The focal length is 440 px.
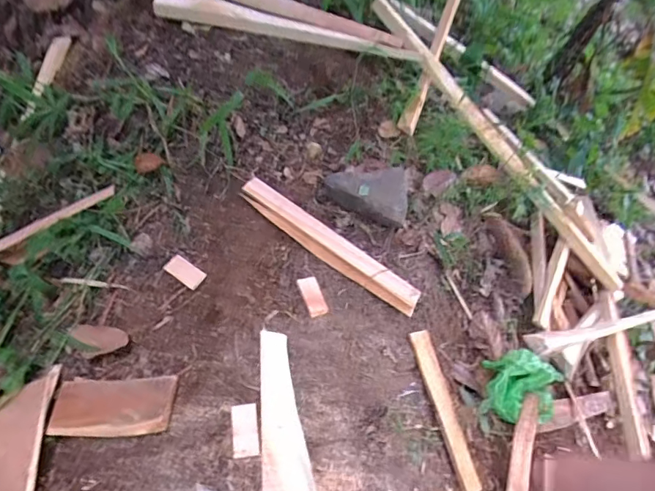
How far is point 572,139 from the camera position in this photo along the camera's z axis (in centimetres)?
145.6

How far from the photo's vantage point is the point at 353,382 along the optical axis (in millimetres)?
739

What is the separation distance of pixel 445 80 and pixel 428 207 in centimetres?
43.6

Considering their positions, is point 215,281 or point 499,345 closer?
point 215,281

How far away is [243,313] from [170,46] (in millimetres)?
665

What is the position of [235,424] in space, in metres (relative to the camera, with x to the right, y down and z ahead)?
(-0.136, 0.265, 0.654)

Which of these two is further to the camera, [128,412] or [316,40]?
[316,40]

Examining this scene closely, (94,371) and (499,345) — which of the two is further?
(499,345)

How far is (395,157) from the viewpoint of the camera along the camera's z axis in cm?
102.3

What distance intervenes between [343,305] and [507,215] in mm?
554

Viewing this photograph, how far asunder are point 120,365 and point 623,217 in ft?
5.333

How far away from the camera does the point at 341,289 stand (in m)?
0.828

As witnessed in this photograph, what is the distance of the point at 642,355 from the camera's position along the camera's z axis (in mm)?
1221

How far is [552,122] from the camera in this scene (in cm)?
147.4

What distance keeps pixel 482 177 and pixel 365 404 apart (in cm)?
64.3

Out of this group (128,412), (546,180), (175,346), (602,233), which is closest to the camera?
(128,412)

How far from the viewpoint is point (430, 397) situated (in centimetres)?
80.5

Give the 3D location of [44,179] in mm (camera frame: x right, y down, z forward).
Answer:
(-577, -133, 909)

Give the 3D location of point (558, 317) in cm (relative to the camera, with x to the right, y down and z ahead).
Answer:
(58.9, 18.4, 112.1)

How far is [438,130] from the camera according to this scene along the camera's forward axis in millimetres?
1096

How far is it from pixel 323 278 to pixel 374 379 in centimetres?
20.5

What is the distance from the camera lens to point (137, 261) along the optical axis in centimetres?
83.1

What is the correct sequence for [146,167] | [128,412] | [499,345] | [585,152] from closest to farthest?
[128,412]
[146,167]
[499,345]
[585,152]
